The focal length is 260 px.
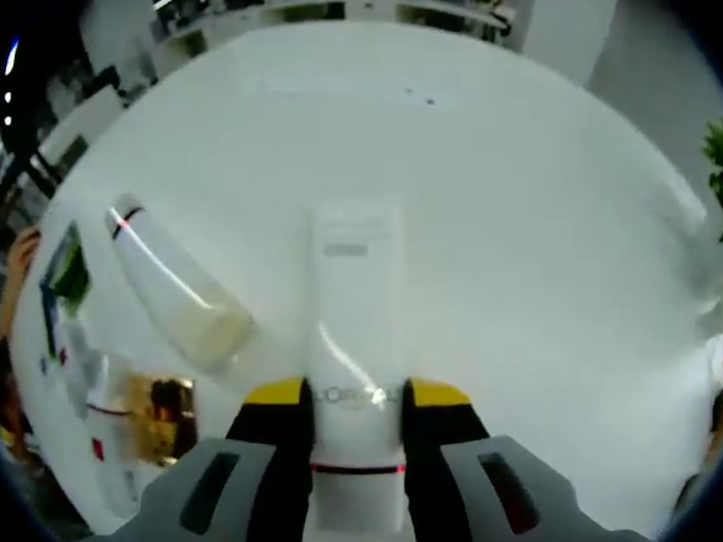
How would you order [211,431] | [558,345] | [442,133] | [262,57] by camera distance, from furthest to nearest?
[262,57] > [442,133] > [558,345] > [211,431]

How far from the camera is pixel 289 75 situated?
29.2 centimetres

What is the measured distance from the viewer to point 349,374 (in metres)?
0.101

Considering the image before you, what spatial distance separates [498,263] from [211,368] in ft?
0.633

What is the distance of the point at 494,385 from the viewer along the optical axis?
0.124 m

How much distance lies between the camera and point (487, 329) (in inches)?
5.47

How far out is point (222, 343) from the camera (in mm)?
133

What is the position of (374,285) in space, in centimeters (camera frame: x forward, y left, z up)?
(13.2, -0.6, -0.7)

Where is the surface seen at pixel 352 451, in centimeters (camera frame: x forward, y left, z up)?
(8.5, 0.4, -7.2)

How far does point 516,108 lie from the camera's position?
0.263 m

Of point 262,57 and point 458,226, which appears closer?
point 458,226

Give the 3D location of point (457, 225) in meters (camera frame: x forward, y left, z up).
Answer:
(0.170, -0.067, 0.032)

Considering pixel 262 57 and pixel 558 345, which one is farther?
pixel 262 57

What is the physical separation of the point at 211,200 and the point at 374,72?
0.921ft

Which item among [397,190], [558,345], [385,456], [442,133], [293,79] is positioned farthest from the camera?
[293,79]

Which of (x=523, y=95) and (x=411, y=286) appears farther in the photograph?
(x=523, y=95)

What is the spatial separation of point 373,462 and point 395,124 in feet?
0.856

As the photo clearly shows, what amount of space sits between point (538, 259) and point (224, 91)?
448 mm

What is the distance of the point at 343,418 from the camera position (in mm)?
91

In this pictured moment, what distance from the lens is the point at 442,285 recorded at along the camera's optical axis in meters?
0.151

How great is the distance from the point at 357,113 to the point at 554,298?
245 millimetres

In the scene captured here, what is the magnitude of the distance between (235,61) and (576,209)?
63.1cm

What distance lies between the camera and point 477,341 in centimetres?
13.6
